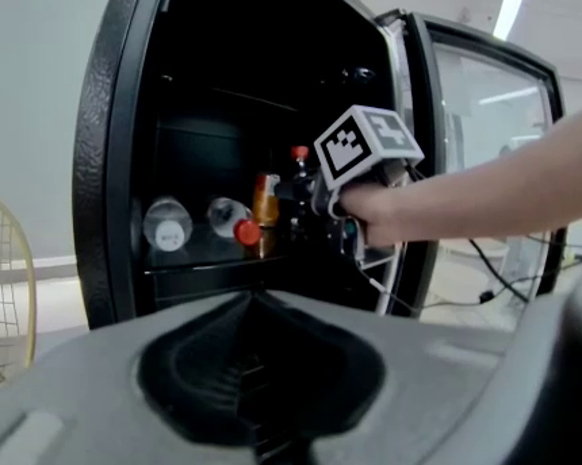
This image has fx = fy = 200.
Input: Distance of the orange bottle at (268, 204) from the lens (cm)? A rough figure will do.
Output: 43
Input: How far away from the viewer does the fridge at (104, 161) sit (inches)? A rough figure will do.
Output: 3
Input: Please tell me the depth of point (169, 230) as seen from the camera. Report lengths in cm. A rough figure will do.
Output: 20
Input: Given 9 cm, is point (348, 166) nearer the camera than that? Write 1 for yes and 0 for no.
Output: 0
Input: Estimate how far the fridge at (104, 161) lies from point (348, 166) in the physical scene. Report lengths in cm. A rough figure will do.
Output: 21
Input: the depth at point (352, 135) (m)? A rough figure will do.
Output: 0.19
